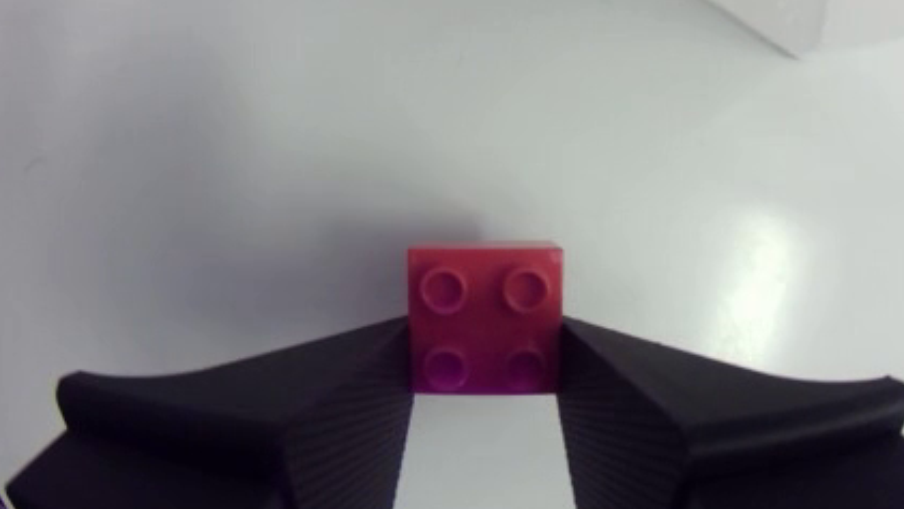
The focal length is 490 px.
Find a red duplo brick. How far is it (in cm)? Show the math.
Location: (488, 318)
Edge pixels: (409, 318), (561, 318)
Size in the image = 561 - 409 = 152 px
Real size ≈ 3.1 cm
Distance from the camera = focal length · real size / size in the image = 490 · 3.1 / 152 = 10.0 cm
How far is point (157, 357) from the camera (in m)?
0.138
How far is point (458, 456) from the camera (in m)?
0.136
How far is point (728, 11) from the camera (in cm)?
14.2
